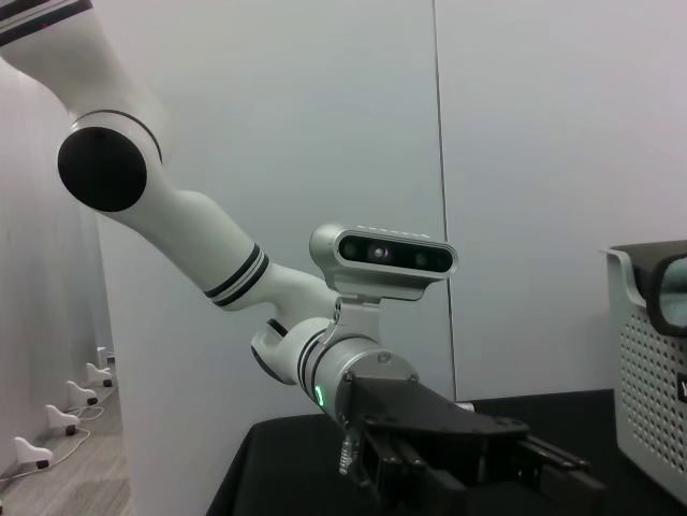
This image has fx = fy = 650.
> Give the pixel coordinates of the box. It may not be in the frame, in which case answer 'None'.
x=648, y=355
> Determine whether pixel x=229, y=51 or pixel x=54, y=257 is closer to the camera.
Pixel x=229, y=51
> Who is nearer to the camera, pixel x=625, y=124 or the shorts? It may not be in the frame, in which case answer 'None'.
None
